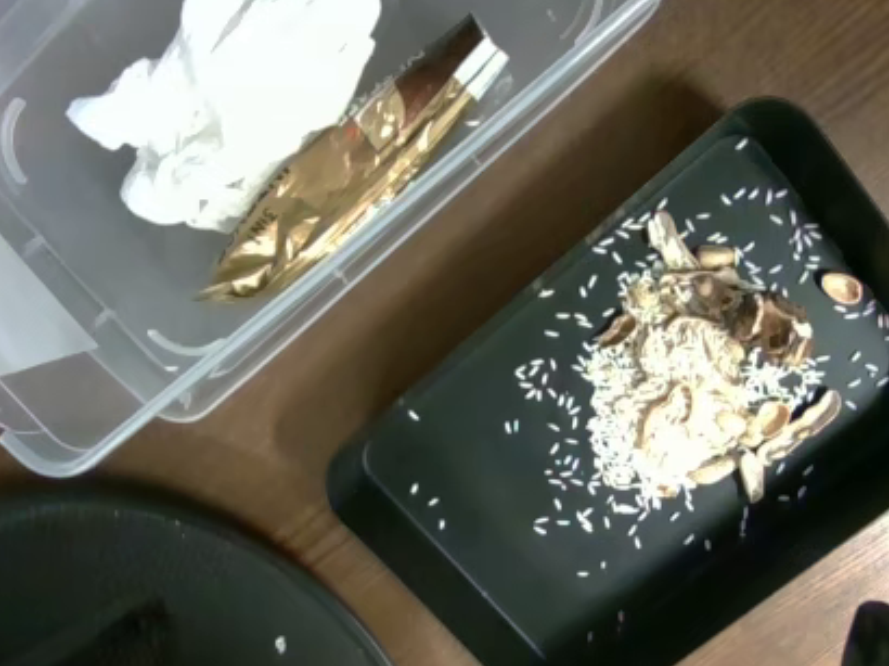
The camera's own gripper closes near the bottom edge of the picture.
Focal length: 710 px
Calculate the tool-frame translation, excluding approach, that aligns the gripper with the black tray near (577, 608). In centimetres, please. right: 3.8cm, down: 20.2cm
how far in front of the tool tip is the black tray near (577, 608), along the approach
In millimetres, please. 224mm
